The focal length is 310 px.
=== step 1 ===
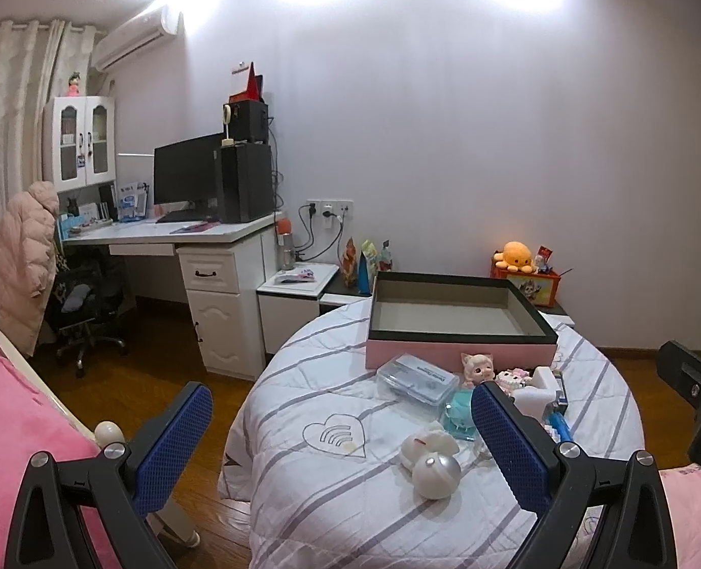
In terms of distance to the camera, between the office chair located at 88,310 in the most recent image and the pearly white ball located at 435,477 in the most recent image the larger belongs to the office chair.
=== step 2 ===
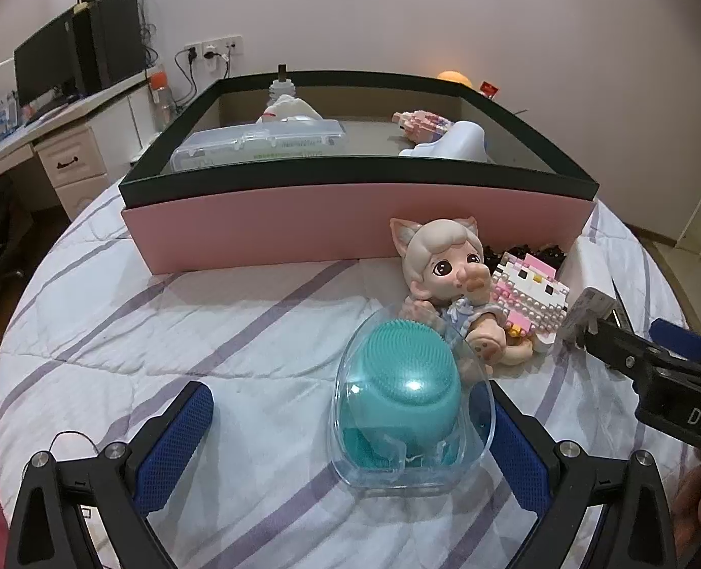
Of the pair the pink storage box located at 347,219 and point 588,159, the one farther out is point 588,159.
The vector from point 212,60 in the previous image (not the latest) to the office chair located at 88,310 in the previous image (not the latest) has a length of 5.4 feet.
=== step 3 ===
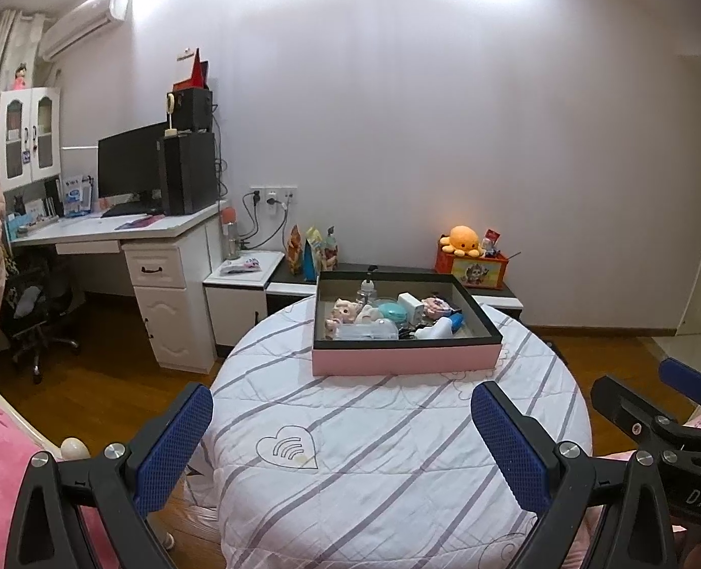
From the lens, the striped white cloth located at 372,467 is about 0.9 feet away.
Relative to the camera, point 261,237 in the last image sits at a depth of 5.2 feet.
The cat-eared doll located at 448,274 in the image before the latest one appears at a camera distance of 0.4 feet.
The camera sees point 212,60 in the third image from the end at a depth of 4.6 feet.
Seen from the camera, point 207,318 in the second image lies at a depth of 0.4 feet.
